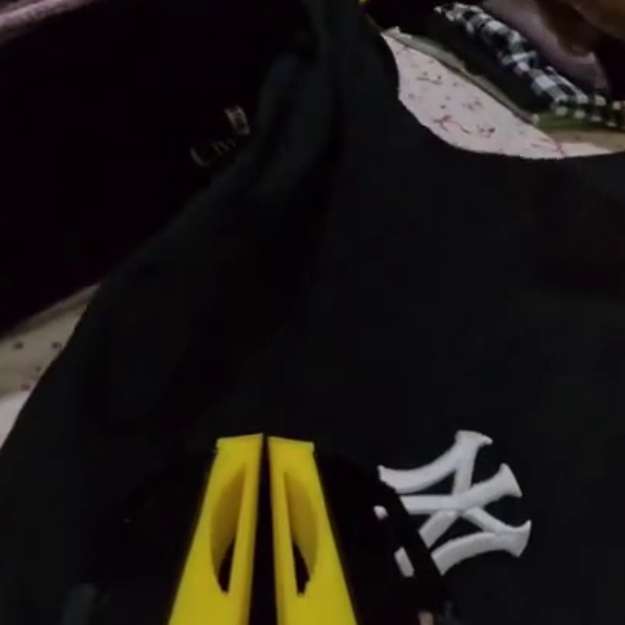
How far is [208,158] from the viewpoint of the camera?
22.7cm

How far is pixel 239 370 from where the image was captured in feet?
0.61

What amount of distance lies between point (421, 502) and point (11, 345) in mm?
224

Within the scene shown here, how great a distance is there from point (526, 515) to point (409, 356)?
0.08m

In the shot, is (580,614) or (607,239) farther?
(607,239)

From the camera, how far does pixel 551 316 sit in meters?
0.21

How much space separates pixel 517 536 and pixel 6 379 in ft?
0.84

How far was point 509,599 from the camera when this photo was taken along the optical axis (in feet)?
0.41

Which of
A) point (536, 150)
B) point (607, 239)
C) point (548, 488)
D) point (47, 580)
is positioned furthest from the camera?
point (536, 150)

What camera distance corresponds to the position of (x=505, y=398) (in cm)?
18.0

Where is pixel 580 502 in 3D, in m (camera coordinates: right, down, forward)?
(0.114, 0.069, 0.150)

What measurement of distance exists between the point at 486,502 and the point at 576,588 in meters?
0.05

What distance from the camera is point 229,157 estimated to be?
231 millimetres

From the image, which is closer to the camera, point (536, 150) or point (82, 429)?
point (82, 429)

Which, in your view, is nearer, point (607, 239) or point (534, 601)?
point (534, 601)

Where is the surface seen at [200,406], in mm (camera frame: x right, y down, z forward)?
(-47, 38, 175)

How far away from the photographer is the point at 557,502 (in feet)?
0.50

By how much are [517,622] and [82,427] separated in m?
0.18

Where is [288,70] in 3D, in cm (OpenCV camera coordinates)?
(-1.0, -13.7, 23.4)

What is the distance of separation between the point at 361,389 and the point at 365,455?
29 mm

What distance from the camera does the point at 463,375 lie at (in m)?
0.19

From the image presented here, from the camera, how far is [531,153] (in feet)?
1.04

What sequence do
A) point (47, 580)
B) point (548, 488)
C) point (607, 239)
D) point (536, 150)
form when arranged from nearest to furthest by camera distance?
point (47, 580) < point (548, 488) < point (607, 239) < point (536, 150)
